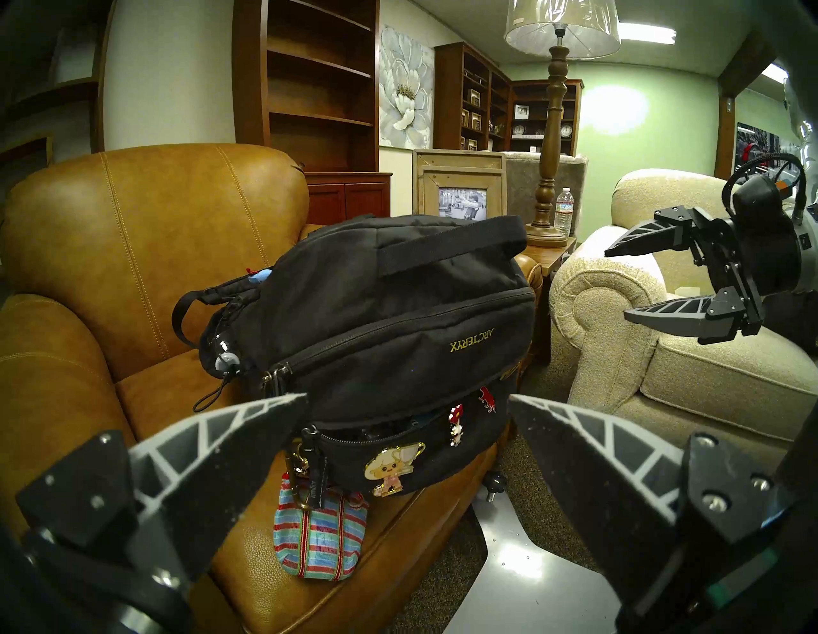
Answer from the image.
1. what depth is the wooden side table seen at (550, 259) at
889 mm.
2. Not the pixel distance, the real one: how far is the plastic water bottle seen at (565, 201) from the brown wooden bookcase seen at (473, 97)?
2783 mm.
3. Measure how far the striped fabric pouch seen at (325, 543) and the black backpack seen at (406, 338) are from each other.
206 mm.
